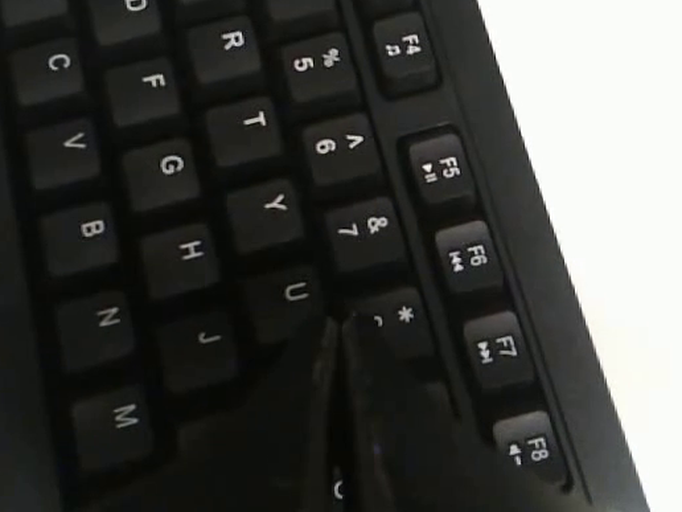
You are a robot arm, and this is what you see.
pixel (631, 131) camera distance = 15 cm
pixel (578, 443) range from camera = 13 cm
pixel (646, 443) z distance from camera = 14 cm
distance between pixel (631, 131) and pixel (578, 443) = 7 cm
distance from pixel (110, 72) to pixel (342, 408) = 9 cm
